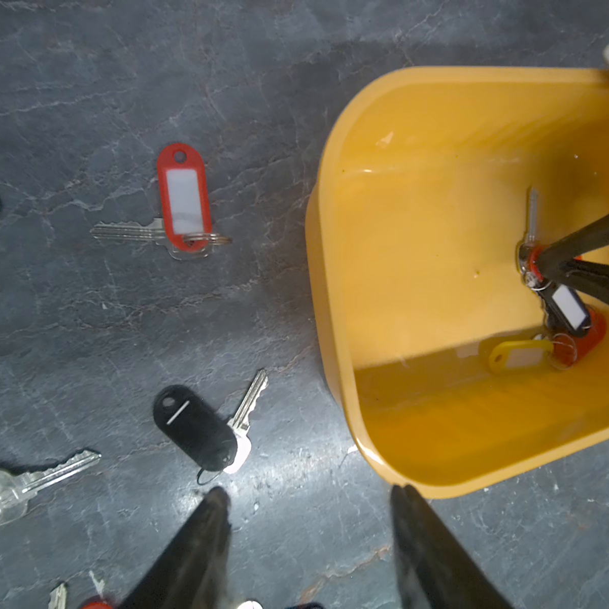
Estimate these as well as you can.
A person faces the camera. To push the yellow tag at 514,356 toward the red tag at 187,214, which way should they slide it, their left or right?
right
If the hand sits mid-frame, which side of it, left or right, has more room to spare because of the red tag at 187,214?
right
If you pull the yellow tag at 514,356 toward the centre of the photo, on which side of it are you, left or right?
left
